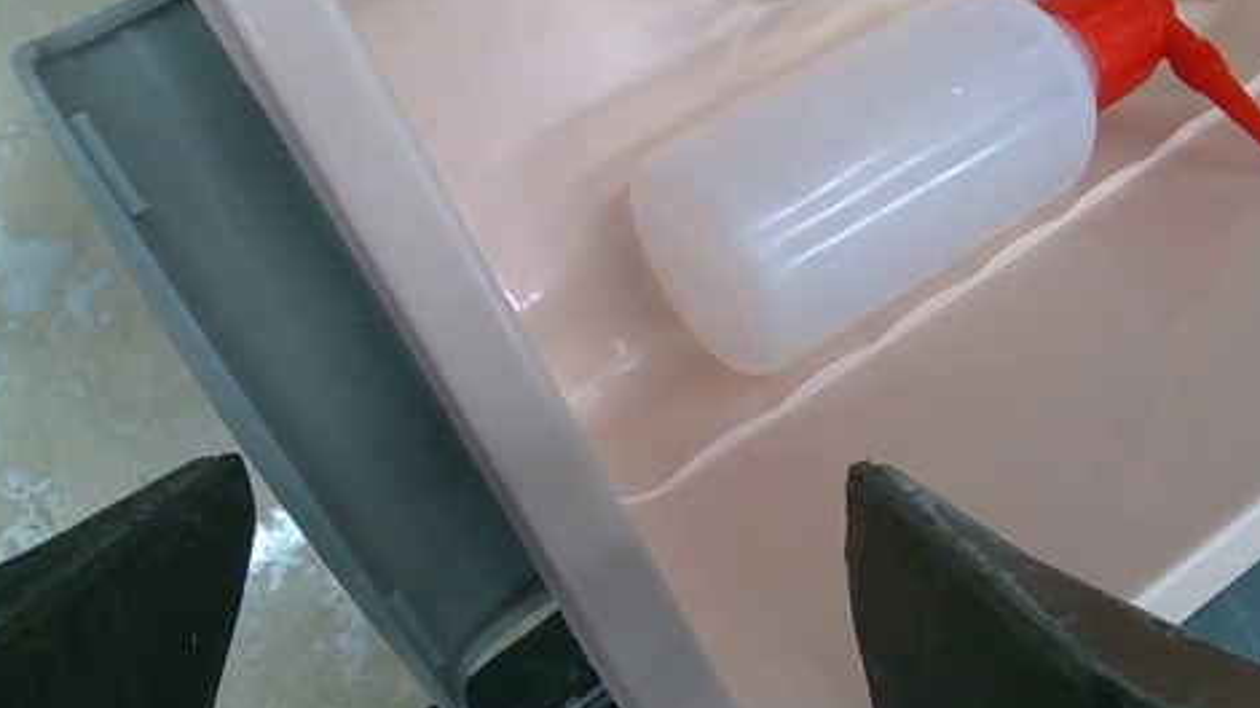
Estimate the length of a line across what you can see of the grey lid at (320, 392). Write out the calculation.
Real size ≈ 9.8 cm
Edges: (93, 20), (480, 654)
Size in pixels = √((480 - 93)² + (654 - 20)²) = 743 px
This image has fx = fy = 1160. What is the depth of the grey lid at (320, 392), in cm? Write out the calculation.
Depth = focal length × real size / size in pixels = 1160 × 9.8 / 743 = 15.3 cm
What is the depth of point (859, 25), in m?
0.311
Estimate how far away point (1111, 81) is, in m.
0.287
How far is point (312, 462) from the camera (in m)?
0.150
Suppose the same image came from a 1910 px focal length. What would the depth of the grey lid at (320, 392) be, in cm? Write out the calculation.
Depth = focal length × real size / size in pixels = 1910 × 9.8 / 743 = 25.2 cm
